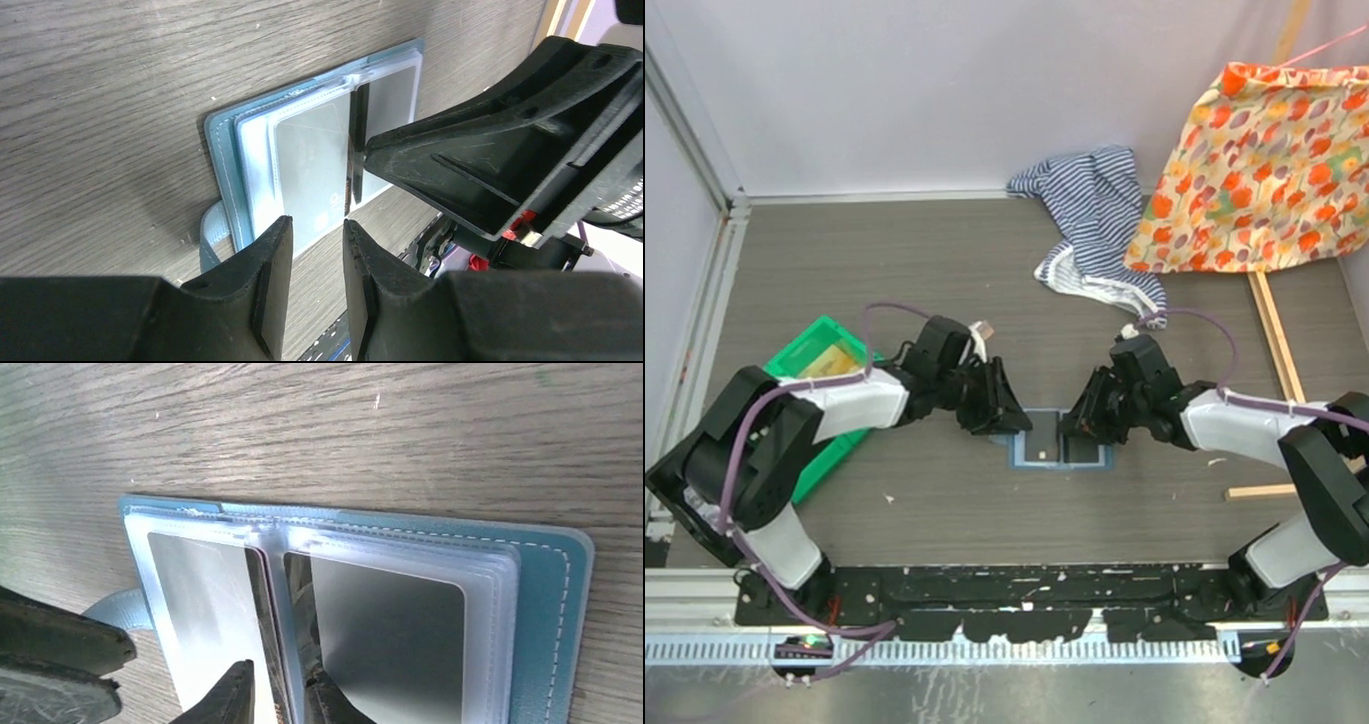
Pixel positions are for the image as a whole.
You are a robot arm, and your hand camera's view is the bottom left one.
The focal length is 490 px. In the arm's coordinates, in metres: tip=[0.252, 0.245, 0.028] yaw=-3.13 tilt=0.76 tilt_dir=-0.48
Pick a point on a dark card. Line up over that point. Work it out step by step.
Dark card: pixel (268, 613)
Going straight down, the gripper lands at: (295, 663)
Error right in the picture ≈ -0.011 m
Error up in the picture ≈ 0.015 m
Picture right, in the arm's axes = (cos(yaw), sin(yaw)) = (cos(-3.13), sin(-3.13)) = (-1.000, -0.012)
Picture up, in the arm's axes = (-sin(yaw), cos(yaw)) = (0.012, -1.000)
Move = error right * picture right + error up * picture up = -0.011 * (-1.000, -0.012) + 0.015 * (0.012, -1.000) = (0.011, -0.015) m
Goal = tip + move = (0.252, 0.245) + (0.011, -0.015) = (0.263, 0.230) m
Distance to move = sqrt(0.011^2 + (-0.015)^2) = 0.019 m
Lined up before the move (within 0.02 m)? 0.019 < 0.02, so yes
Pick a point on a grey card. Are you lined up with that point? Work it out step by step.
Grey card: pixel (391, 646)
Going straight down, the gripper lands at: (295, 663)
Error right in the picture ≈ 0.030 m
Error up in the picture ≈ 0.019 m
Picture right, in the arm's axes = (cos(yaw), sin(yaw)) = (cos(-3.13), sin(-3.13)) = (-1.000, -0.012)
Picture up, in the arm's axes = (-sin(yaw), cos(yaw)) = (0.012, -1.000)
Move = error right * picture right + error up * picture up = 0.030 * (-1.000, -0.012) + 0.019 * (0.012, -1.000) = (-0.030, -0.019) m
Goal = tip + move = (0.252, 0.245) + (-0.030, -0.019) = (0.222, 0.226) m
Distance to move = sqrt((-0.030)^2 + (-0.019)^2) = 0.036 m
Lined up (within 0.02 m)? 0.036 >= 0.02, so no
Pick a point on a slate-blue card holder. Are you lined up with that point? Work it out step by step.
Slate-blue card holder: pixel (551, 624)
Going straight down, the gripper lands at: (295, 663)
Error right in the picture ≈ 0.064 m
Error up in the picture ≈ 0.038 m
Picture right, in the arm's axes = (cos(yaw), sin(yaw)) = (cos(-3.13), sin(-3.13)) = (-1.000, -0.012)
Picture up, in the arm's axes = (-sin(yaw), cos(yaw)) = (0.012, -1.000)
Move = error right * picture right + error up * picture up = 0.064 * (-1.000, -0.012) + 0.038 * (0.012, -1.000) = (-0.064, -0.039) m
Goal = tip + move = (0.252, 0.245) + (-0.064, -0.039) = (0.188, 0.206) m
Distance to move = sqrt((-0.064)^2 + (-0.039)^2) = 0.075 m
Lined up (within 0.02 m)? 0.075 >= 0.02, so no
